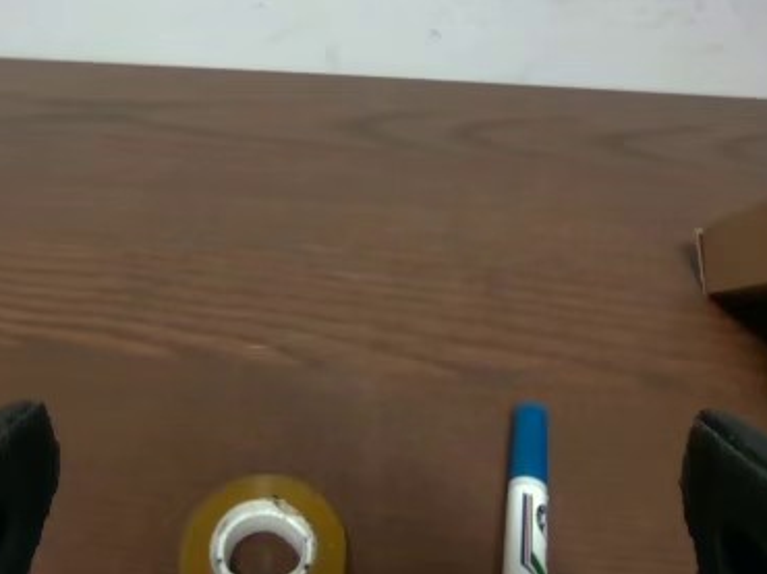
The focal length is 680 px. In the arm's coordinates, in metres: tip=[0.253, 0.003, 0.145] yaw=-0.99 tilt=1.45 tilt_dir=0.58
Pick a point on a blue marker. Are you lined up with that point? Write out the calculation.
Blue marker: pixel (525, 492)
Going straight down, the gripper lands: below the image
Offset right in the image ≈ 0.065 m
Offset up in the image ≈ 0.089 m
Image right, in the arm's axes = (cos(yaw), sin(yaw)) = (cos(-0.99), sin(-0.99)) = (0.549, -0.836)
Image up, in the arm's axes = (-sin(yaw), cos(yaw)) = (0.836, 0.549)
Move = offset right * image right + offset up * image up = 0.065 * (0.549, -0.836) + 0.089 * (0.836, 0.549) = (0.110, -0.005) m
Goal = tip + move = (0.253, 0.003) + (0.110, -0.005) = (0.363, -0.002) m
Length of the move = sqrt(0.110^2 + (-0.005)^2) = 0.110 m
Lined up (within 0.02 m)? 0.110 >= 0.02, so no
